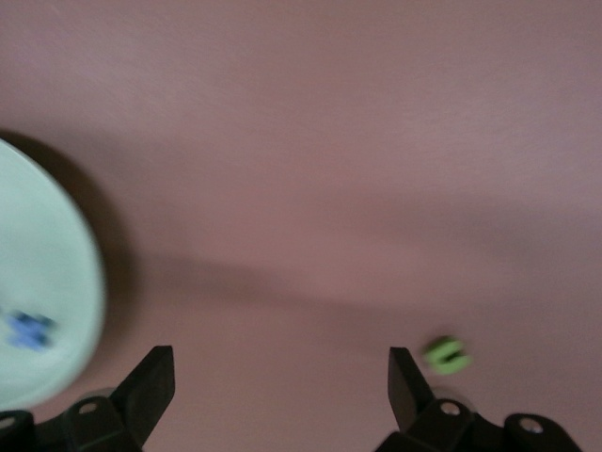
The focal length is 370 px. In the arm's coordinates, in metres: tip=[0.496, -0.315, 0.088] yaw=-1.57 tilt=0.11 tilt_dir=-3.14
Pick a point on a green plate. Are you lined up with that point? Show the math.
Green plate: pixel (51, 268)
Going straight down, the gripper lands at: (289, 291)
Error right in the image ≈ -0.164 m
Error up in the image ≈ 0.022 m
Image right, in the arm's axes = (cos(yaw), sin(yaw)) = (cos(-1.57), sin(-1.57)) = (0.001, -1.000)
Image up, in the arm's axes = (-sin(yaw), cos(yaw)) = (1.000, 0.001)
Move = error right · image right + error up · image up = -0.164 · (0.001, -1.000) + 0.022 · (1.000, 0.001) = (0.022, 0.164) m
New position = tip + move = (0.496, -0.315) + (0.022, 0.164) = (0.518, -0.151) m
Length of the move = √(0.022² + 0.164²) = 0.165 m
Lined up (within 0.02 m)? 0.165 ≥ 0.02, so no
